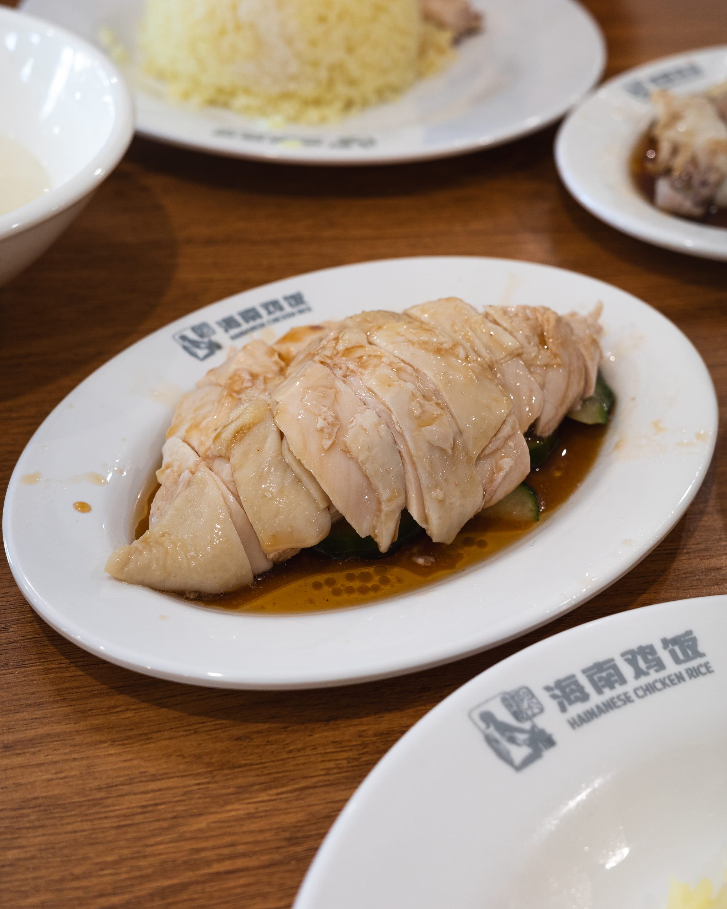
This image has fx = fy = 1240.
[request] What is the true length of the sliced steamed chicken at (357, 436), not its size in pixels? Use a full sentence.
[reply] The maximum extent of the sliced steamed chicken at (357, 436) is roughly 6.7 inches.
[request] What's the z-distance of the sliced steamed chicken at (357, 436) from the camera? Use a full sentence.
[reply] The photo places the sliced steamed chicken at (357, 436) at a depth of 14.8 inches.
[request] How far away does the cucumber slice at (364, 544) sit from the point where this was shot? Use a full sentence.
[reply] The camera is separated from the cucumber slice at (364, 544) by 15.8 inches.
